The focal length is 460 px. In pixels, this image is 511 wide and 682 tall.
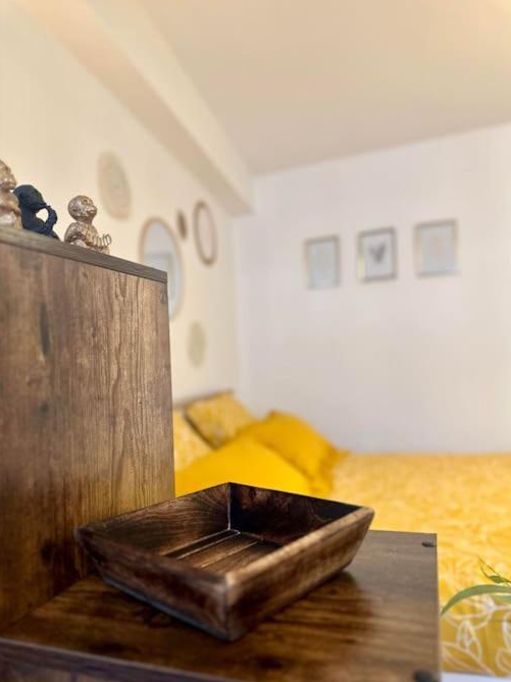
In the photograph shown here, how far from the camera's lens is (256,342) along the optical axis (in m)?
3.46

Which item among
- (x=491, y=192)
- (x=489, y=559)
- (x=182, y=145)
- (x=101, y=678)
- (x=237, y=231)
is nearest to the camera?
(x=101, y=678)

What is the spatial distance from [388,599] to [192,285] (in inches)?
89.7

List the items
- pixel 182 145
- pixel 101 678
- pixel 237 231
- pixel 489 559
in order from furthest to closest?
1. pixel 237 231
2. pixel 182 145
3. pixel 489 559
4. pixel 101 678

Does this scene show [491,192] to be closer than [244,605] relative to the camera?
No

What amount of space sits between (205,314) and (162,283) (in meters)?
1.98

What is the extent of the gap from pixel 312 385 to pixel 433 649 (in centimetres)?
284

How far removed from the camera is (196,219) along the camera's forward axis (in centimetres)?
279

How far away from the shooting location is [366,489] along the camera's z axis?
1.97 metres

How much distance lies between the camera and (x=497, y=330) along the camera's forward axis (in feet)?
9.50

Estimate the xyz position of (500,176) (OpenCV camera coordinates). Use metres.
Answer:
(1.53, -1.03, 2.88)

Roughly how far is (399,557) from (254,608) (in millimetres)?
297

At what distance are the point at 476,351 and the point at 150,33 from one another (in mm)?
2496

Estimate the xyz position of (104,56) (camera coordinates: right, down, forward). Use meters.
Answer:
(-0.54, -1.02, 1.65)

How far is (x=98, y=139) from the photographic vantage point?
5.94ft

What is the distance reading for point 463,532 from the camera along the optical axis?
1447mm

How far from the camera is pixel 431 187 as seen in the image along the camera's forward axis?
3.03 metres

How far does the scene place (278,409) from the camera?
11.1ft

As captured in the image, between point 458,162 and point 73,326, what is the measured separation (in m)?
2.99

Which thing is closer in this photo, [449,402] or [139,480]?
[139,480]

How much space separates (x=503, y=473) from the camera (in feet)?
7.06

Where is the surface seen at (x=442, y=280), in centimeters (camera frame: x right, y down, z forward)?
(123, -40, 302)
